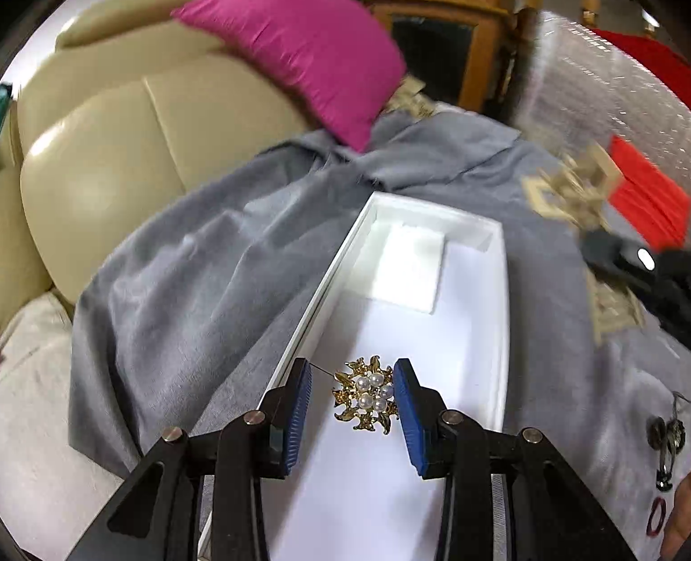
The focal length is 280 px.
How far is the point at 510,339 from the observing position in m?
0.209

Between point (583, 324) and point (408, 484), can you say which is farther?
point (583, 324)

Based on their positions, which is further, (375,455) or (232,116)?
(232,116)

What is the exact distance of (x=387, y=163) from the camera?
375mm

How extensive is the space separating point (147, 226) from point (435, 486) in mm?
363

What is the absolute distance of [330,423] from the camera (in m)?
0.161

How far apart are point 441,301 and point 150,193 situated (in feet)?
1.126

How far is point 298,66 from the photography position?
11.26 inches

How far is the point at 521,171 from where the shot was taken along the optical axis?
1.428 ft

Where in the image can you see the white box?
[502, 302]

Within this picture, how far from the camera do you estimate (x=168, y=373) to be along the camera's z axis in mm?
182

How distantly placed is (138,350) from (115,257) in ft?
0.405

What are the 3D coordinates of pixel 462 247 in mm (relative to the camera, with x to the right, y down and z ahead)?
(120, -36, 266)

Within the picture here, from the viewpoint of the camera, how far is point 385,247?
0.875 feet

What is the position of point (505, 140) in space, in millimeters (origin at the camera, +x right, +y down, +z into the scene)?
(332, -299, 453)

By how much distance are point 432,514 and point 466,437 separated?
115 mm

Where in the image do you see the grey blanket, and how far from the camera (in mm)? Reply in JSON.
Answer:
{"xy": [192, 279], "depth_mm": 244}

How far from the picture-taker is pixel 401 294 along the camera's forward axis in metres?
0.233

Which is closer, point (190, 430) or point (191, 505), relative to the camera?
point (191, 505)
